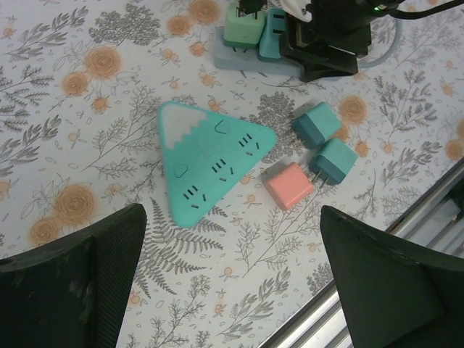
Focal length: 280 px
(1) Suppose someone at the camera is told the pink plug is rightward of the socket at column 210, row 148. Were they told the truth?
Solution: Yes
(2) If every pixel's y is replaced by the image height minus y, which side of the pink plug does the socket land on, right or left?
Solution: Left
